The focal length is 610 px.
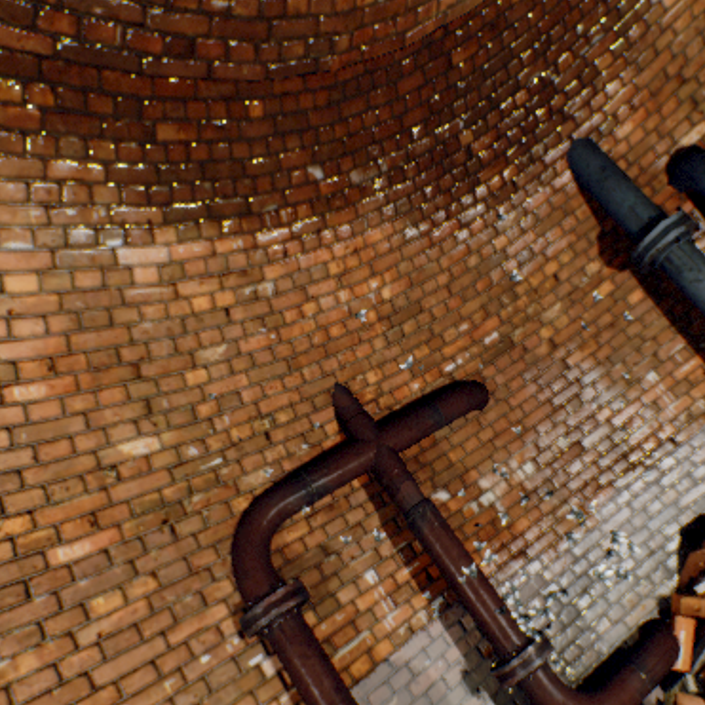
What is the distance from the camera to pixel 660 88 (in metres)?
4.04

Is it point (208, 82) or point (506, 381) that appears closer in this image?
point (208, 82)

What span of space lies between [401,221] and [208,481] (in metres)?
1.99

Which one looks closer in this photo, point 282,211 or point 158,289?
point 158,289

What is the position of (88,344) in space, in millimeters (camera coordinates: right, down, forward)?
(-1204, -20, 3002)

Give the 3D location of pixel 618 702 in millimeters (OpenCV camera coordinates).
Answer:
(1477, 1944, 3088)

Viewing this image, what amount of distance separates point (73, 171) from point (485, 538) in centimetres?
310

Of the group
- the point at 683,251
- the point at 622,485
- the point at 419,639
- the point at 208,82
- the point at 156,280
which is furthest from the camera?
the point at 622,485

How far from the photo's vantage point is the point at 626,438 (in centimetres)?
424

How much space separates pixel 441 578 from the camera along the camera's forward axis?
3.73m

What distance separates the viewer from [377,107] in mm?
3518

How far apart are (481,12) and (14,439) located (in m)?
3.20

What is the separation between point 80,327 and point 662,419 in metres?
3.78

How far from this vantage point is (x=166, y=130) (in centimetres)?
292

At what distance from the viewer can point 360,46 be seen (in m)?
3.07

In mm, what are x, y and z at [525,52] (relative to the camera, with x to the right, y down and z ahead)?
(1068, -1810, 3738)

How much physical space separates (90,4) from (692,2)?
354 cm

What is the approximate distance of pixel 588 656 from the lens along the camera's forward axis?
3.64 meters

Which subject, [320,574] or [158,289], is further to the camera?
[320,574]

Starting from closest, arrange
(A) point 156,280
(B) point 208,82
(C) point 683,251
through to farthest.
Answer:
(B) point 208,82
(A) point 156,280
(C) point 683,251

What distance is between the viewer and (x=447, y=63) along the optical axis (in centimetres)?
357

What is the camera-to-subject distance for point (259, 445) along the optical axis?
11.8 ft

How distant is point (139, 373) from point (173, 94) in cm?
130
